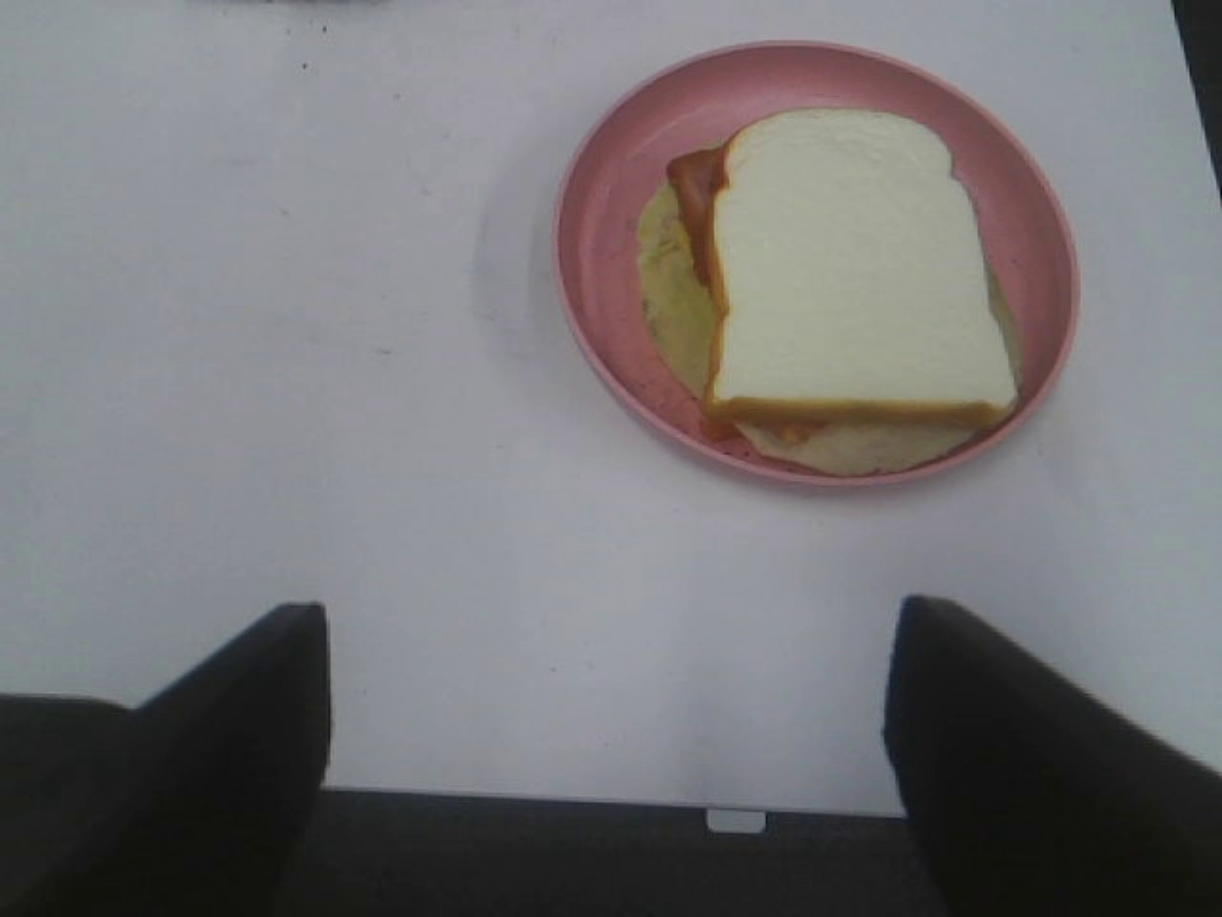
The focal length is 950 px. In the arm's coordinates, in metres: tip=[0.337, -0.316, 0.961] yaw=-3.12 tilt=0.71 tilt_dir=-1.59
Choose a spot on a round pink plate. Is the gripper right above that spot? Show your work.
Round pink plate: at (613, 172)
Spot straight below the gripper: (569, 729)
Offset right in the picture ≈ 0.017 m
Offset up in the picture ≈ 0.230 m
Picture right, in the arm's axes = (cos(yaw), sin(yaw)) = (cos(-3.12), sin(-3.12)) = (-1.000, -0.022)
Picture up, in the arm's axes = (-sin(yaw), cos(yaw)) = (0.022, -1.000)
Move = offset right × picture right + offset up × picture up = 0.017 × (-1.000, -0.022) + 0.230 × (0.022, -1.000) = (-0.012, -0.230) m
Target = tip + move = (0.337, -0.316) + (-0.012, -0.230) = (0.325, -0.546) m
Distance to move = √((-0.012)² + (-0.230)²) = 0.230 m
Lined up (within 0.02 m)? 0.230 ≥ 0.02, so no
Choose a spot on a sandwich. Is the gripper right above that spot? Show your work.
Sandwich: at (848, 266)
Spot straight below the gripper: (569, 729)
Offset right in the picture ≈ 0.102 m
Offset up in the picture ≈ 0.163 m
Picture right, in the arm's axes = (cos(yaw), sin(yaw)) = (cos(-3.12), sin(-3.12)) = (-1.000, -0.022)
Picture up, in the arm's axes = (-sin(yaw), cos(yaw)) = (0.022, -1.000)
Move = offset right × picture right + offset up × picture up = 0.102 × (-1.000, -0.022) + 0.163 × (0.022, -1.000) = (-0.098, -0.165) m
Target = tip + move = (0.337, -0.316) + (-0.098, -0.165) = (0.239, -0.481) m
Distance to move = √((-0.098)² + (-0.165)²) = 0.192 m
Lined up (within 0.02 m)? 0.192 ≥ 0.02, so no
